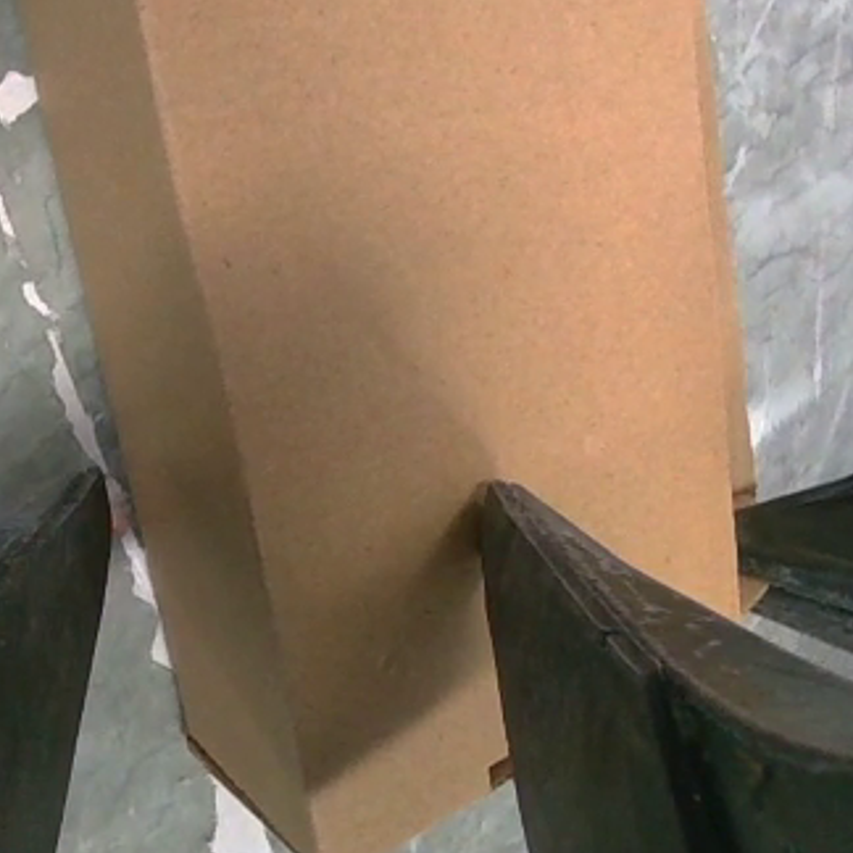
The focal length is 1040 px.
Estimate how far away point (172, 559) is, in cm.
16.5
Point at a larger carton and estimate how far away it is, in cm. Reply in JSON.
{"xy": [361, 1], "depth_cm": 12.8}
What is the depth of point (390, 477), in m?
0.140
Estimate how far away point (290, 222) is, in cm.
12.8
